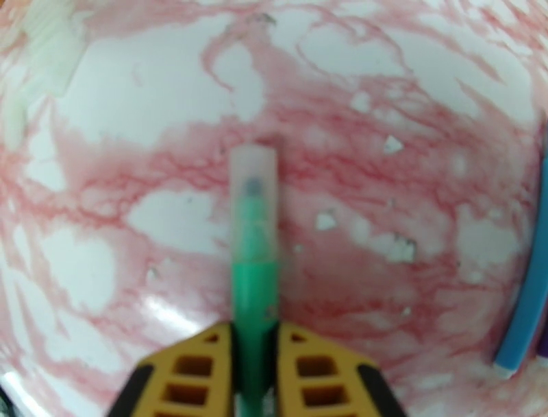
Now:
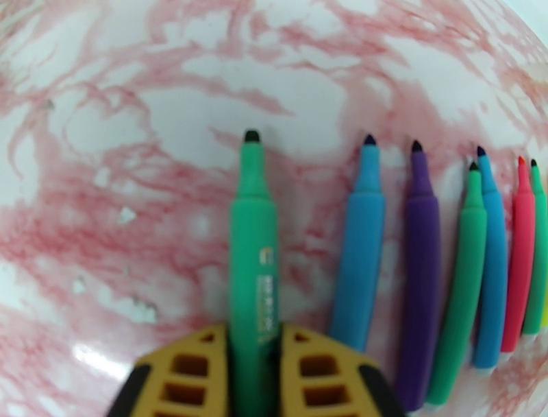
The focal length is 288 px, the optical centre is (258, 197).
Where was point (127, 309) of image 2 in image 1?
[386, 246]
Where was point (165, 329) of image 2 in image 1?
[420, 267]
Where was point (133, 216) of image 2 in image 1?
[400, 146]
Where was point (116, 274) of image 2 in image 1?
[378, 207]
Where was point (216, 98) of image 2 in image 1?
[454, 54]
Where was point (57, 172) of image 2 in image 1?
[296, 88]
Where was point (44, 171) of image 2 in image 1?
[273, 85]
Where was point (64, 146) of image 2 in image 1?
[301, 62]
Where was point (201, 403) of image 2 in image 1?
on the gripper
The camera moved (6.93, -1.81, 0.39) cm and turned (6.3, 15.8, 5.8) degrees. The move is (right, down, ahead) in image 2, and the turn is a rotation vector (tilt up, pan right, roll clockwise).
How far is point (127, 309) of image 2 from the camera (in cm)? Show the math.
In image 1: (386, 246)
Lens distortion: too large to triangulate
Depth by eye ≈ 9.3 cm
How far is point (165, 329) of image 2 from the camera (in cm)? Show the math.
In image 1: (420, 267)
Lens distortion: too large to triangulate
Depth by eye ≈ 9.3 cm
